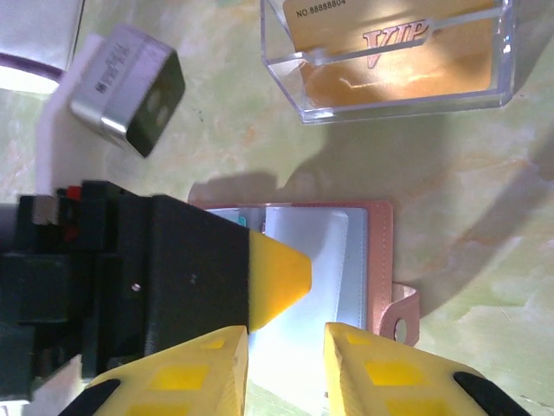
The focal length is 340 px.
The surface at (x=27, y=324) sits 92 millimeters from the camera.
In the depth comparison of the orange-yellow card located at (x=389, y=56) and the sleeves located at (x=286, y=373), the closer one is the orange-yellow card.
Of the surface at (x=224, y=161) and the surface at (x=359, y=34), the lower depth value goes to the surface at (x=359, y=34).
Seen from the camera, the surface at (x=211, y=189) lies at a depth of 244 millimeters.
